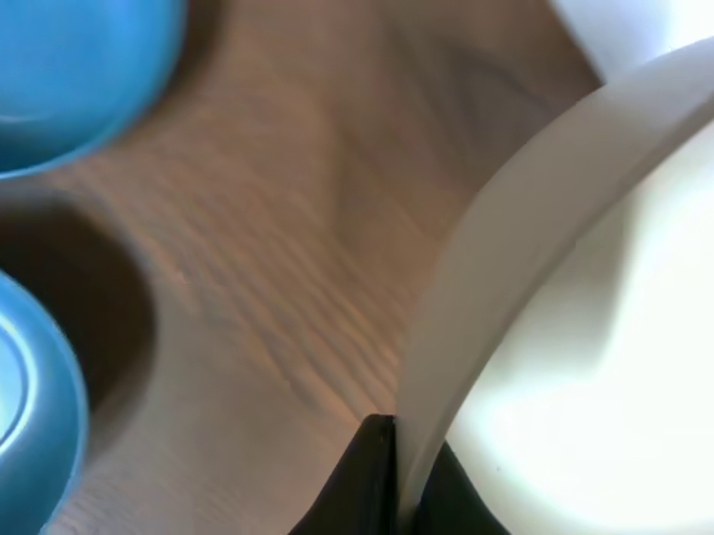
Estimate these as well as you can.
| measured depth of the spot at pixel (81,412) | 22.5 centimeters |
| which farther the spot at pixel (347,399) vs the spot at pixel (342,479) | The spot at pixel (347,399) |
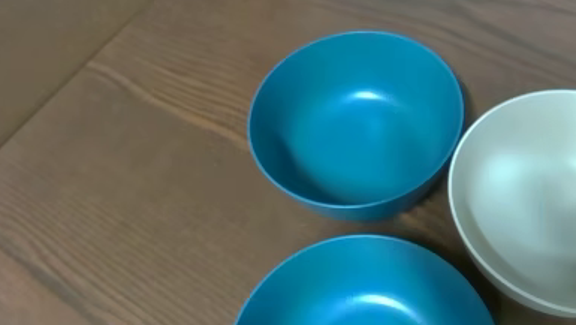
| measured depth of the spot at pixel (340,225) | 40.0 centimeters |
| which farther the spot at pixel (97,146) vs the spot at pixel (96,255) | The spot at pixel (97,146) |
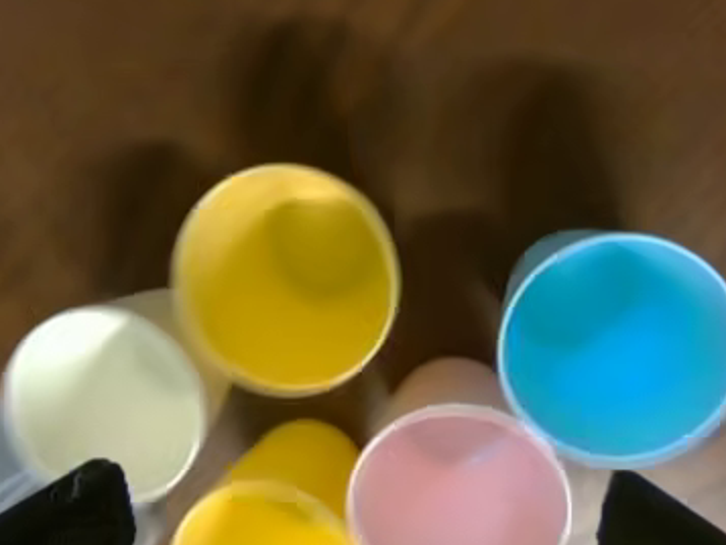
| measured depth of the spot at pixel (214,458) | 33.0 centimeters |
| which farther the spot at pixel (401,216) vs the spot at pixel (507,411) | The spot at pixel (401,216) |
